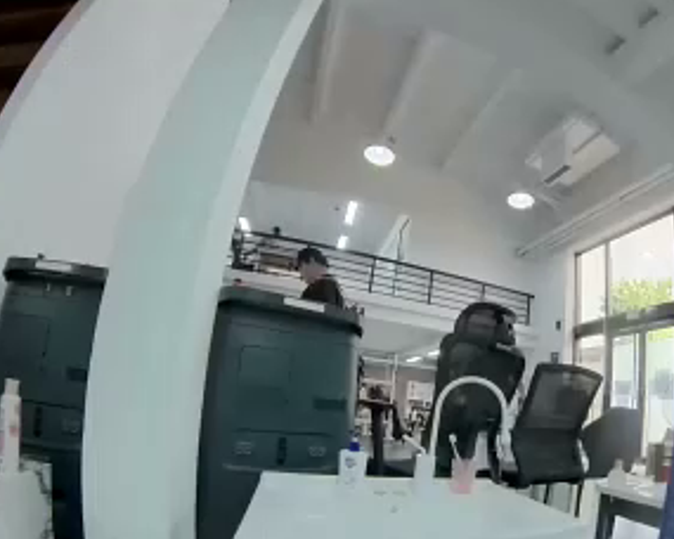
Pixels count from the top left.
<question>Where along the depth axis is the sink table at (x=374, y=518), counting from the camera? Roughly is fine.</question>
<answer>Roughly 0.6 m.</answer>
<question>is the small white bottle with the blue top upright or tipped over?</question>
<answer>It's standing upright.</answer>
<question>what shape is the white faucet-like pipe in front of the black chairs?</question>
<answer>It's a tall curved arch, like an upside-down U.</answer>
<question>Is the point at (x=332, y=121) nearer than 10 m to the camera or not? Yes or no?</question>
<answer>Yes.</answer>
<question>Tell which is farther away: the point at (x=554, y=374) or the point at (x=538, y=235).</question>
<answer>The point at (x=538, y=235).</answer>
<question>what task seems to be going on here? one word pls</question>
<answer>Unclear</answer>
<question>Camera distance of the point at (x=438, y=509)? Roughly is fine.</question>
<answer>Roughly 0.7 m.</answer>
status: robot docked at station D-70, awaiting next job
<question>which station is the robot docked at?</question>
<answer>The robot is docked at station D-70.</answer>
